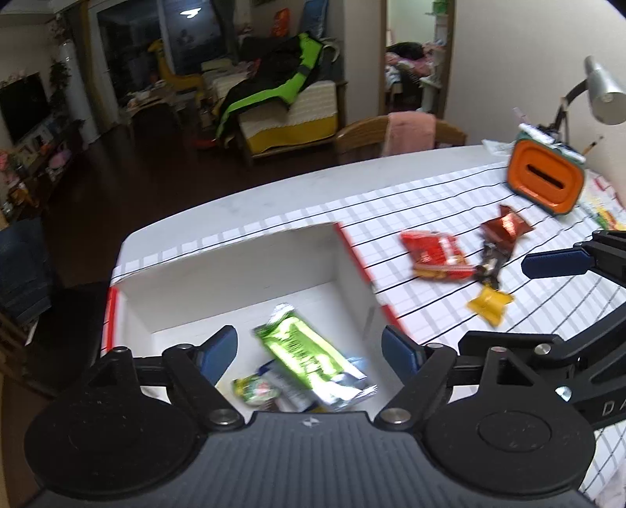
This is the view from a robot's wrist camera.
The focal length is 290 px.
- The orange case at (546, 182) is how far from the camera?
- 0.466 metres or so.
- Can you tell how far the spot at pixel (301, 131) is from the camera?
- It's roughly 1.882 metres from the lens.
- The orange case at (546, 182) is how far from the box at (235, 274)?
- About 0.642 metres, straight-line.
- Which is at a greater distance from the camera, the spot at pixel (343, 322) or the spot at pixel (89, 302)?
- That would be the spot at pixel (89, 302).
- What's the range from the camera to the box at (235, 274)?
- Maybe 0.341 metres.
